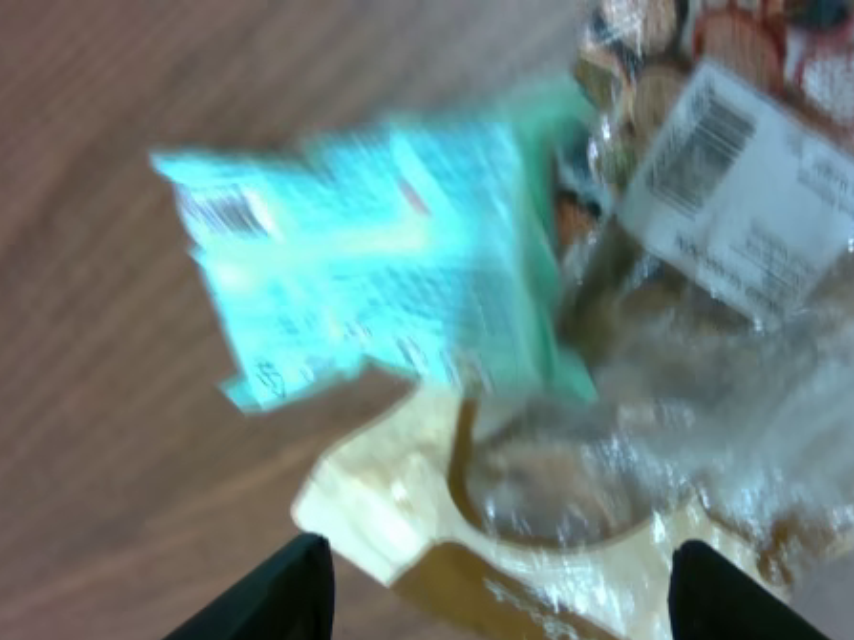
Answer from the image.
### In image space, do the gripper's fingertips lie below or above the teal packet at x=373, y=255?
In the picture, the gripper's fingertips are below the teal packet at x=373, y=255.

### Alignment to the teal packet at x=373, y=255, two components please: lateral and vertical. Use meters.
Shift it 0.035 metres to the left and 0.025 metres up.

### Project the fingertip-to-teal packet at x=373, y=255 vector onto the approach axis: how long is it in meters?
About 0.084 metres.

